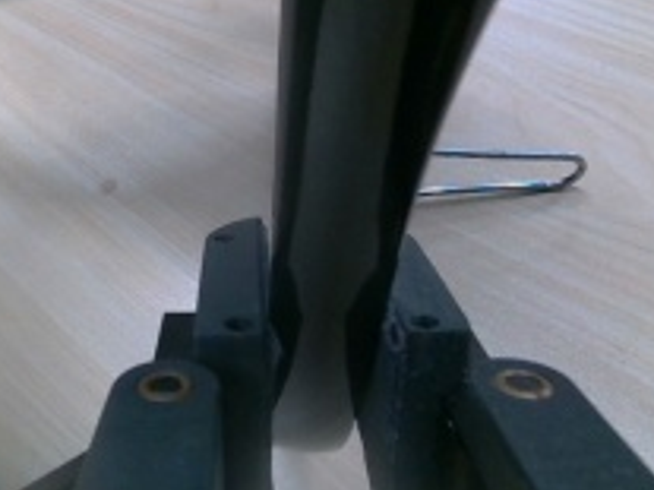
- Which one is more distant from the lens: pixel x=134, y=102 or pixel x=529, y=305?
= pixel x=134, y=102
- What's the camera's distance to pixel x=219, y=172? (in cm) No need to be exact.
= 22
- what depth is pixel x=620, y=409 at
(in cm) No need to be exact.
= 16
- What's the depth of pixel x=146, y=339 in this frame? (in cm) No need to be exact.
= 18
